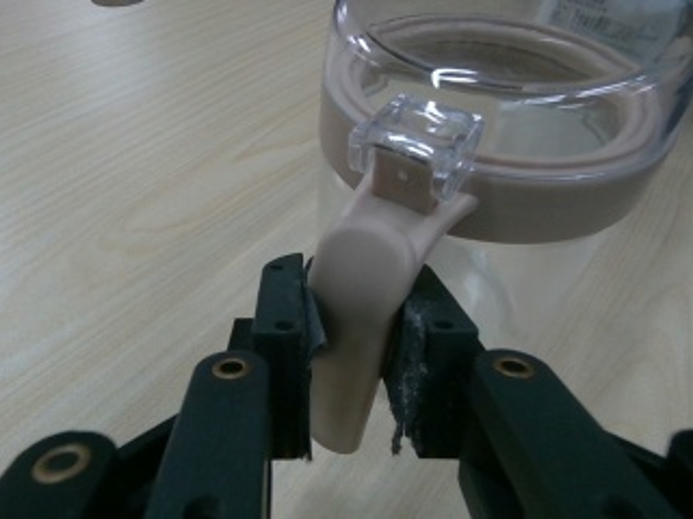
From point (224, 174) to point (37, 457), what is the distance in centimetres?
19.0

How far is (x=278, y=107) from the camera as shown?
279 millimetres

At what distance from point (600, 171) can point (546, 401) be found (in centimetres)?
4.7

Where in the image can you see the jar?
(518, 130)

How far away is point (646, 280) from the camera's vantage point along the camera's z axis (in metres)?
0.20

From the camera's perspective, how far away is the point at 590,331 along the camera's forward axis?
0.597 feet

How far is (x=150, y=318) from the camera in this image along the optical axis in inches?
6.59

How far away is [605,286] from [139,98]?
0.27 metres

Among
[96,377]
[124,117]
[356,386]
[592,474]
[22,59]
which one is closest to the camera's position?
[592,474]

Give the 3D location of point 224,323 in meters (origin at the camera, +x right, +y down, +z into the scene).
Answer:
(-0.045, 0.023, 0.169)

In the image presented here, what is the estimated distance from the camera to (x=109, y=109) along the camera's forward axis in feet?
0.87

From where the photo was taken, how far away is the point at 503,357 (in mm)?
74

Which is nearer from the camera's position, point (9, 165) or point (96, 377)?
point (96, 377)

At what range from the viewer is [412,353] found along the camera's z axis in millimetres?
80

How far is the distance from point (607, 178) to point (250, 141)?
0.20 meters

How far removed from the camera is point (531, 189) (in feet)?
0.29

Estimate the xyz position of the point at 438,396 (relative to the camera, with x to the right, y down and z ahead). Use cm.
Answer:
(1.5, 2.2, 7.8)

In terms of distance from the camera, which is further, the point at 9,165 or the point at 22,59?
the point at 22,59
